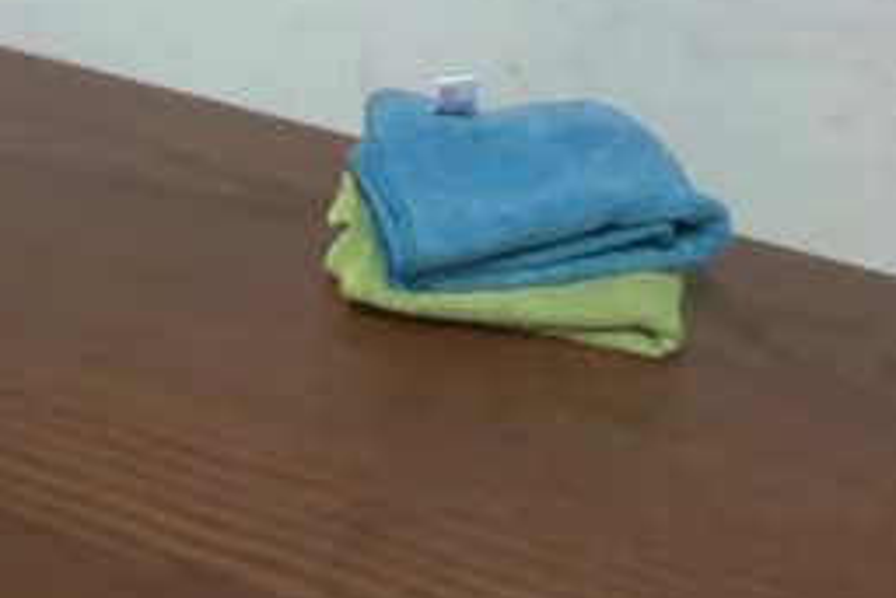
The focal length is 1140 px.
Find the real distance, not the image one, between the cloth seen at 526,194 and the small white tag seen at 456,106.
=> The estimated distance from the small white tag seen at 456,106 to the cloth seen at 526,194 is 7.9 centimeters.
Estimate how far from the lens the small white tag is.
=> Seen from the camera, the small white tag lies at a depth of 53.8 centimeters.
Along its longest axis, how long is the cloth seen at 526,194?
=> The estimate for the length of the cloth seen at 526,194 is 15.8 centimeters.
